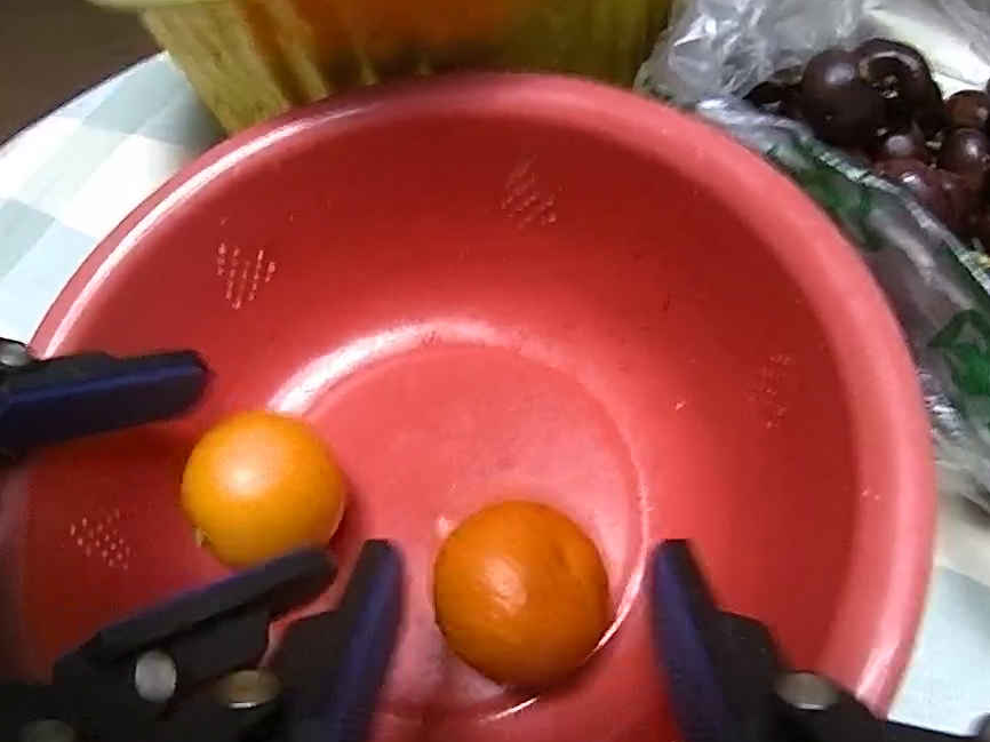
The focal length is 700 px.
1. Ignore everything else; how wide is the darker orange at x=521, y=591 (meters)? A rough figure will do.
0.04 m
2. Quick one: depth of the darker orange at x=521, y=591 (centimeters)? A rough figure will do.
13 cm
